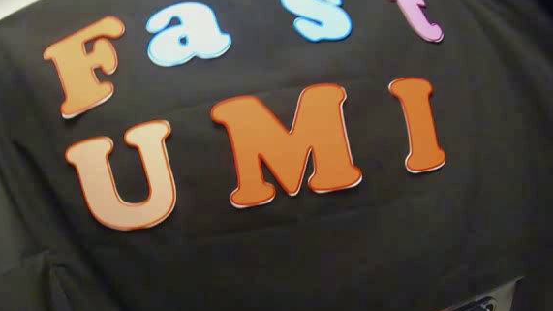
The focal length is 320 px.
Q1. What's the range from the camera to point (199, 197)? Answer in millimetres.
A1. Close to 862 mm.

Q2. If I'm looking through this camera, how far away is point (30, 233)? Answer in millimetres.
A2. 773 mm or so.

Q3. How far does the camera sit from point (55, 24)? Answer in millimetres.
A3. 854 mm from the camera.

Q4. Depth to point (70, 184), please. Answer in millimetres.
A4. Roughly 837 mm from the viewpoint.

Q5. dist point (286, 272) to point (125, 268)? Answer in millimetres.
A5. It comes to 517 mm.

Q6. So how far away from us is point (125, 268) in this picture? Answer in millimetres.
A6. 865 mm.

